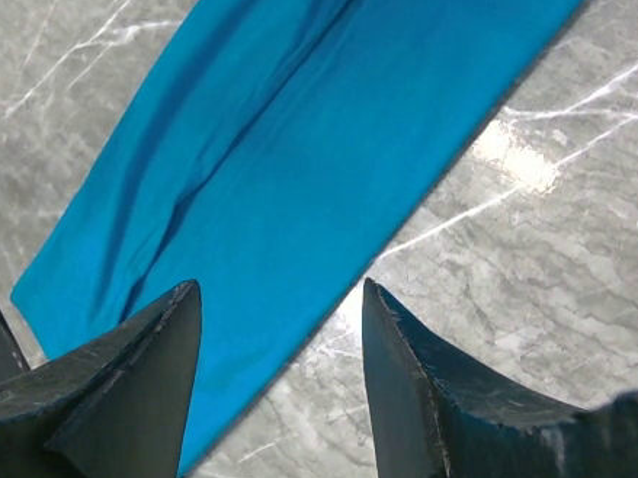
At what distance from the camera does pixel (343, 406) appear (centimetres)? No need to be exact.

33 centimetres

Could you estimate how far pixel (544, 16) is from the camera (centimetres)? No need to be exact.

29 centimetres

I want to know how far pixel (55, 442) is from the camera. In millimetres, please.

63 millimetres

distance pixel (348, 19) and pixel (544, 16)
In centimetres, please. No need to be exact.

11 centimetres

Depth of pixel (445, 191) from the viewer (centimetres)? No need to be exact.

32 centimetres

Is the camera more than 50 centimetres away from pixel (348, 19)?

no

